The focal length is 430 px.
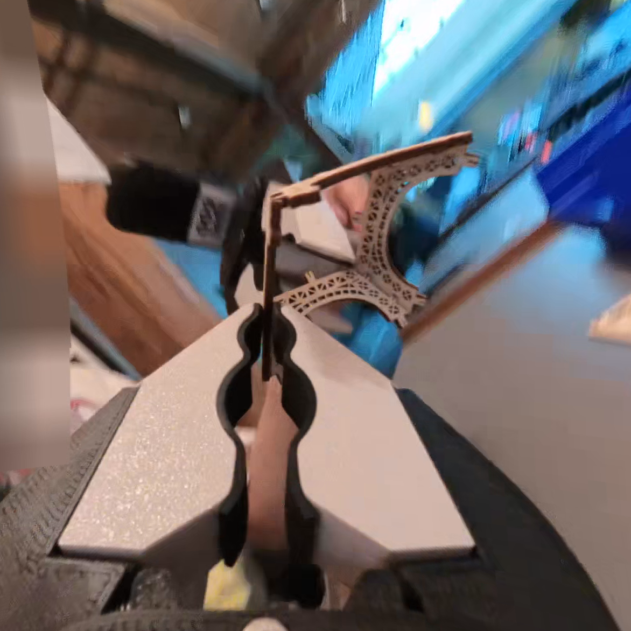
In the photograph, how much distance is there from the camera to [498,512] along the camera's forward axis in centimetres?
7.1

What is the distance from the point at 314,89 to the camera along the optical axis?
17.037ft

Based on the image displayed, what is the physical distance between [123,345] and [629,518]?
3.028 feet

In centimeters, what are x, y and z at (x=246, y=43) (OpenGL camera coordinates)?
(-76.3, 273.0, -455.3)

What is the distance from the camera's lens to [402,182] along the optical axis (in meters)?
0.152

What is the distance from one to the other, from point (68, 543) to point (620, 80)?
17.729 feet

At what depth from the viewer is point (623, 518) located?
186mm

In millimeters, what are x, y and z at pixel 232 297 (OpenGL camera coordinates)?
(-57, 10, -276)

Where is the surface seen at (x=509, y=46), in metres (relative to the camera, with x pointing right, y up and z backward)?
(2.039, 2.904, -5.283)

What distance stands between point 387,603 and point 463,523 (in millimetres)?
19

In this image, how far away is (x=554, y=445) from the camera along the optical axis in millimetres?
258

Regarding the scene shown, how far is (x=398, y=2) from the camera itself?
514.4 cm

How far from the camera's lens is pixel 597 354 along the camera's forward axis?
31.4cm

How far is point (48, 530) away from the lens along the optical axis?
0.193ft

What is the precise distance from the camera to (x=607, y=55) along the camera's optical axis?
4721mm

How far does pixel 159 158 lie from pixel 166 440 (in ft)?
17.536
